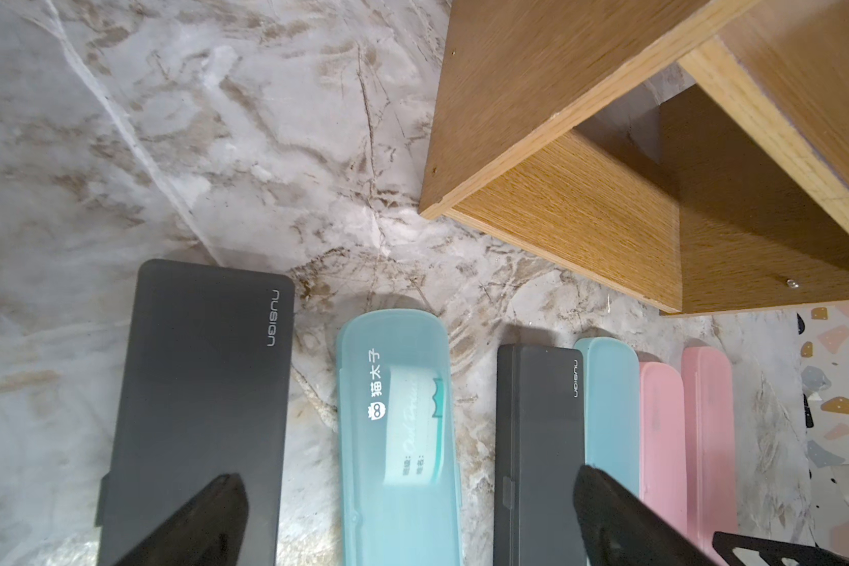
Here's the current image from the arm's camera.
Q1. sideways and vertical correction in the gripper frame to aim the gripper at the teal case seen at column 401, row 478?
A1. The alignment correction needed for the teal case seen at column 401, row 478 in the gripper's own frame is 0.5 centimetres to the left and 9.4 centimetres down.

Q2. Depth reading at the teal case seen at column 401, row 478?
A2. Relative to the camera, the teal case seen at column 401, row 478 sits at a depth of 20.3 centimetres.

